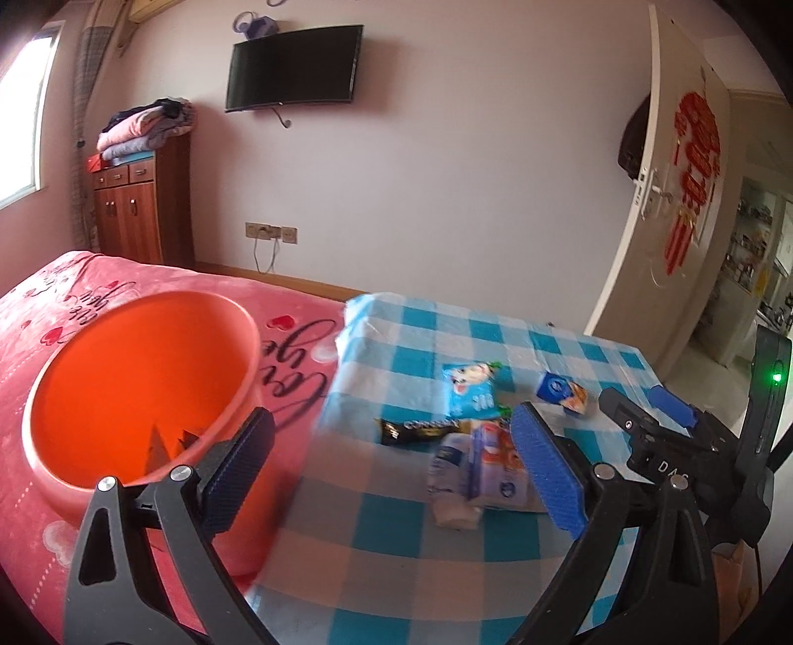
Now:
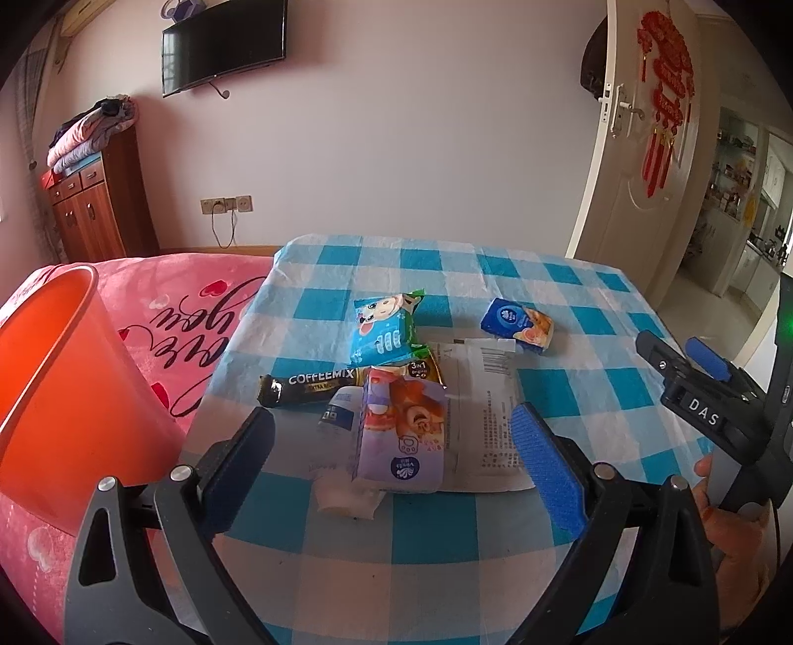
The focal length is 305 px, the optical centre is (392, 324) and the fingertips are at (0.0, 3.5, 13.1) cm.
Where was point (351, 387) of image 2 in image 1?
[461, 434]
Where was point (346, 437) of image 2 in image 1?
[455, 471]
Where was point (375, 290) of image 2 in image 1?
[456, 355]
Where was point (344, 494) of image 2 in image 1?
[461, 511]
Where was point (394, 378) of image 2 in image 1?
[500, 430]
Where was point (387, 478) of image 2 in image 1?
[498, 496]
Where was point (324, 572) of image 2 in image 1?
[435, 572]
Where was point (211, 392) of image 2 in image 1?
[328, 426]
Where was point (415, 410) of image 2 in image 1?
[511, 452]
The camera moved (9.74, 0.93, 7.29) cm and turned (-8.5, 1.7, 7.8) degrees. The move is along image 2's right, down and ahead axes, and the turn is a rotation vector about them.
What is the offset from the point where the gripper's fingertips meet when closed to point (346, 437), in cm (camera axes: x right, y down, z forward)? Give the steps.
In image 1: (455, 471)
Lens distortion: too large to triangulate
Estimated depth ≈ 19.6 cm
Right of the camera ≈ -3.1 cm
Down from the camera ≈ 7.7 cm
Offset = (right, down, depth) − fingertips = (-3.1, 7.7, 19.6) − (0.0, 3.5, 13.1) = (-3.1, 4.2, 6.5) cm
Between the fingers? no
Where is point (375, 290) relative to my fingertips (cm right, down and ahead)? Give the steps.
In image 1: (456, 355)
Lens distortion: small
With the camera's turn undone = (456, 355) rotated by (8.5, -1.7, -7.8) degrees = (447, 301)
Parallax in x = 447 − 375 = 72 px
Pixels from centre = 447 − 392 = 55 px
Depth = (focal length × move right − pixels from centre × move ahead) / parallax = (305 × 9.74 − 55 × 7.29) / 72 = (2970.7 − 400.95) / 72 = 2569.75 / 72 = 35.7 cm
Right of the camera = (x − centre x) × depth / focal length = (375 − 392) × 35.7 / 305 = -2.0 cm
Down from the camera = (y − centre y) × depth / focal length = (290 − 324) × 35.7 / 305 = -4.0 cm
Offset = (right, down, depth) − fingertips = (-2.0, -4.0, 35.7) − (0.0, 3.5, 13.1) = (-2.0, -7.5, 22.6) cm
Between the fingers? no
